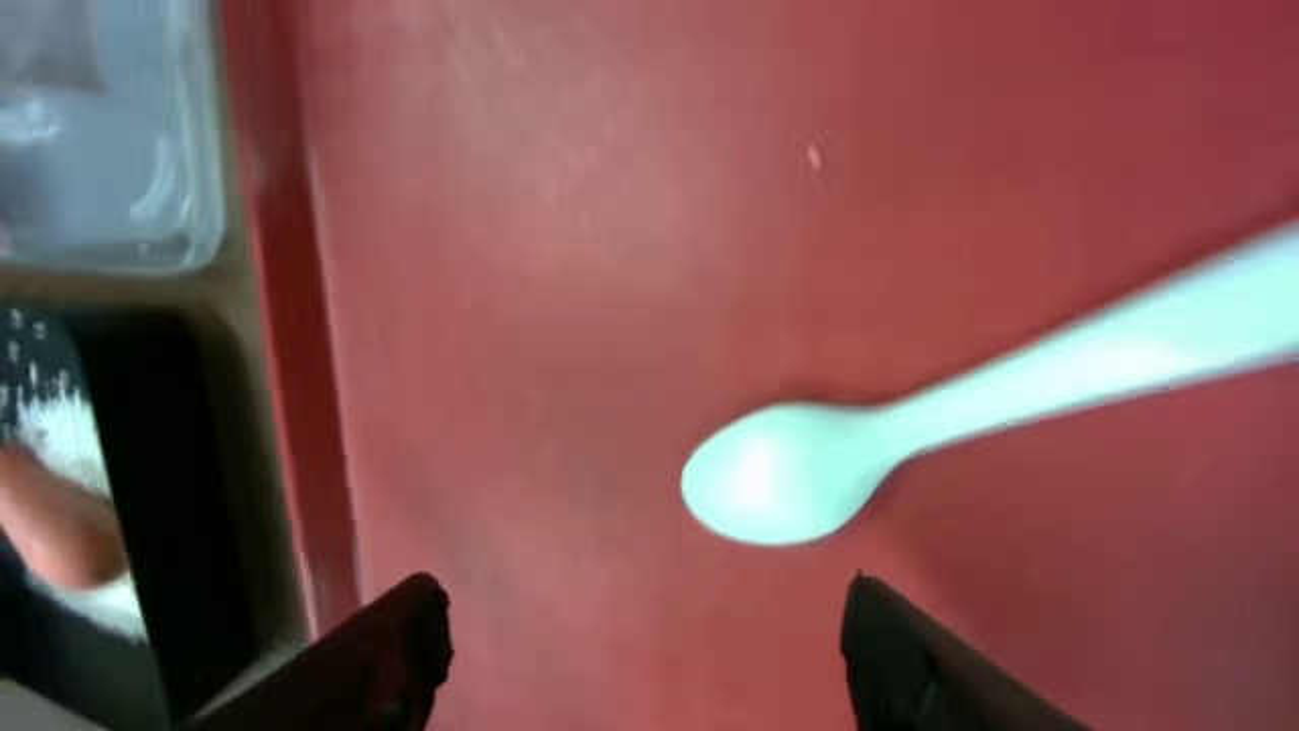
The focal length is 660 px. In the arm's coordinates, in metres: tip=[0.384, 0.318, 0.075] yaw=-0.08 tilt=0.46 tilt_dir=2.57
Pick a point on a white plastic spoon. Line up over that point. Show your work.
White plastic spoon: pixel (782, 478)
Where the gripper would land: (764, 447)
Gap right in the image ≈ 0.006 m
Gap up in the image ≈ -0.007 m
Image right, in the arm's axes = (cos(yaw), sin(yaw)) = (cos(-0.08), sin(-0.08)) = (0.997, -0.080)
Image up, in the arm's axes = (-sin(yaw), cos(yaw)) = (0.080, 0.997)
Move = gap right × image right + gap up × image up = 0.006 × (0.997, -0.080) + (-0.007) × (0.080, 0.997) = (0.005, -0.007) m
New position = tip + move = (0.384, 0.318) + (0.005, -0.007) = (0.389, 0.311) m
Distance to move = √(0.005² + (-0.007)²) = 0.009 m
Lined up before the move (within 0.02 m)? 0.009 < 0.02, so yes
